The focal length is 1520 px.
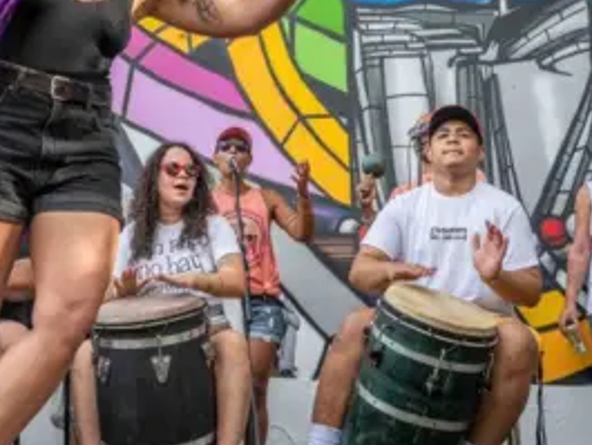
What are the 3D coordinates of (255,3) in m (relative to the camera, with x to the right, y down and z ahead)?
(-0.09, -0.52, 3.58)

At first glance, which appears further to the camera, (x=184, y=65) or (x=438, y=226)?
(x=184, y=65)

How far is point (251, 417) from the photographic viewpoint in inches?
246

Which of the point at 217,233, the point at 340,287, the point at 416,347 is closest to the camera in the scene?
the point at 416,347

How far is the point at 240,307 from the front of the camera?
688cm

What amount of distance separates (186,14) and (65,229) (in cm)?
66

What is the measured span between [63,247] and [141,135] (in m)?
4.90

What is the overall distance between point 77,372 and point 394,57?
2.90 metres

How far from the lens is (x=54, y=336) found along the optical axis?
340 centimetres

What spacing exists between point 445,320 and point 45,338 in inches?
88.6

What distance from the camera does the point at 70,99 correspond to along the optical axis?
3.44m

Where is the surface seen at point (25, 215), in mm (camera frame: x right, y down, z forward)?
(-617, -15, 3466)

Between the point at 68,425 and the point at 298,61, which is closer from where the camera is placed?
the point at 68,425

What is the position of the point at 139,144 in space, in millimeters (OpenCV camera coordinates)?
(-852, -426, 8274)

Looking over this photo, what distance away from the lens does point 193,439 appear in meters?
5.88

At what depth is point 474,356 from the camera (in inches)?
213

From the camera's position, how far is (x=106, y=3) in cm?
350

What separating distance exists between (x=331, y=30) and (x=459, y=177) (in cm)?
236

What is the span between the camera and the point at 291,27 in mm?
8277

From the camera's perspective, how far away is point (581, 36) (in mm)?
8002

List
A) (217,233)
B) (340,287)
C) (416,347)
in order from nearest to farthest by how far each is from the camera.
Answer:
(416,347) → (217,233) → (340,287)

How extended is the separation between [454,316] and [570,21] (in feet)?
10.1

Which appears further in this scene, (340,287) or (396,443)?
(340,287)
